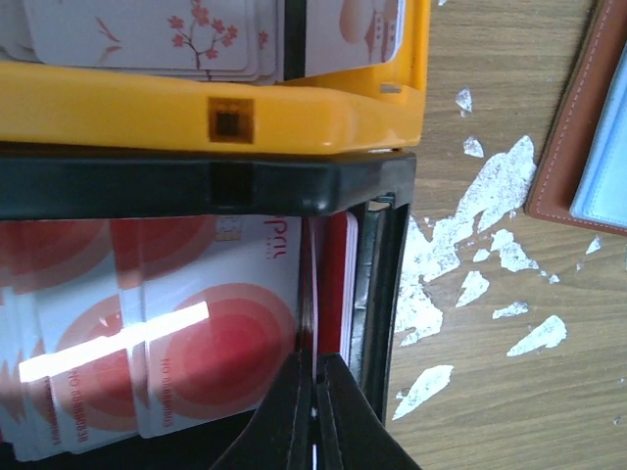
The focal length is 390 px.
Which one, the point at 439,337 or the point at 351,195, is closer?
the point at 351,195

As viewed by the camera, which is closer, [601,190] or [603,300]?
[601,190]

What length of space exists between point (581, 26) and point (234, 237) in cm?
15.9

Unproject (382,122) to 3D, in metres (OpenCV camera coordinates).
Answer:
(0.014, -0.023, 0.077)

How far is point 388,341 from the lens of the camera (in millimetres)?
117

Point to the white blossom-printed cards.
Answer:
(147, 34)

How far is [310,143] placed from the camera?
0.064 meters

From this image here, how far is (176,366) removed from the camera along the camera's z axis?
11.8 centimetres

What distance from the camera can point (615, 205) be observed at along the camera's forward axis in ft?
0.536

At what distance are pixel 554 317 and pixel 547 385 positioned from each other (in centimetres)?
4.0

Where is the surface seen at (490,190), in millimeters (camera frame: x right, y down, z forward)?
(75, -21, 161)

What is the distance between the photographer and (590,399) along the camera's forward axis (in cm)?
21.1

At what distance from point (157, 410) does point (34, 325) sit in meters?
0.045

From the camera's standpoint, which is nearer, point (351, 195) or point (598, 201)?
point (351, 195)

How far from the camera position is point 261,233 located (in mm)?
111

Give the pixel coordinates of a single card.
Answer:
(314, 293)

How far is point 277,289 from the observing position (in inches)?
4.59

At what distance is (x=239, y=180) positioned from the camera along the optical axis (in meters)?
0.061
